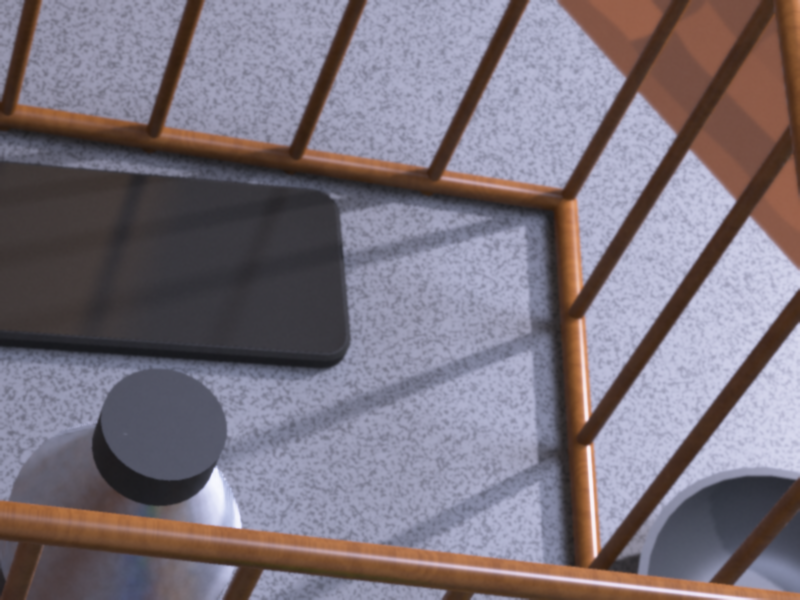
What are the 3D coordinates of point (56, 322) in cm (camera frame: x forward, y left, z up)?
(75.4, 10.8, -0.7)

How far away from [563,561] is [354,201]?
14.6 cm

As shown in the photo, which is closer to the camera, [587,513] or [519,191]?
[587,513]

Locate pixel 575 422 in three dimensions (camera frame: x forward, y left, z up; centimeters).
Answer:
(78.7, -5.8, -4.0)

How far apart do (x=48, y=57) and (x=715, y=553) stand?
0.919 feet

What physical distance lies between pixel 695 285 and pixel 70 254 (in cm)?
20.3

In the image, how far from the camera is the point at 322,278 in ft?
2.595

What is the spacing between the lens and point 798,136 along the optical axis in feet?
2.083

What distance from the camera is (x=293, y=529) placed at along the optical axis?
747 millimetres

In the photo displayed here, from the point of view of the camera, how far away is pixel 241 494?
74.8cm

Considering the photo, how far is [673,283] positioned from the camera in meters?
0.841

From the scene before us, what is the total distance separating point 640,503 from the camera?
71.7 centimetres

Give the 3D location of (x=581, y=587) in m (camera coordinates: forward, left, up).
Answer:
(0.540, -0.041, -0.065)

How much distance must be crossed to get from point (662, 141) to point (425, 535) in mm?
197

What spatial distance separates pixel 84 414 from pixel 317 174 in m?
0.127

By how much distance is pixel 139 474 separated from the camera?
0.553 meters

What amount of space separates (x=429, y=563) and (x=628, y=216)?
0.838 feet

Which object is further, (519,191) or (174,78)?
(519,191)

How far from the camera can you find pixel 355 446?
2.524ft

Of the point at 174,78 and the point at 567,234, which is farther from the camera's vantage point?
the point at 567,234

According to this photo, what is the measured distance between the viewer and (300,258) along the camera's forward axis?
0.793 m
